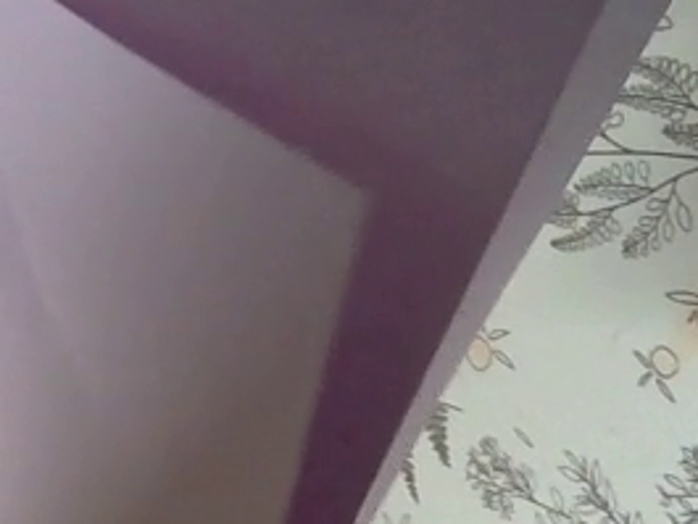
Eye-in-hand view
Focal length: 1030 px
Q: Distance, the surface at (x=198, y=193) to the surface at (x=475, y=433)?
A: ~18.1 centimetres
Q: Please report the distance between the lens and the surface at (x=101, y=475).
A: ~7.5 centimetres
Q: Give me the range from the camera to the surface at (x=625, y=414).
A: ~20.0 centimetres
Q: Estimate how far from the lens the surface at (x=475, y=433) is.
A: ~24.0 centimetres
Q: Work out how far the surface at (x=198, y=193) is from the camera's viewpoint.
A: ~6.8 centimetres
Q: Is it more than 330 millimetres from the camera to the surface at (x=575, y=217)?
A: No
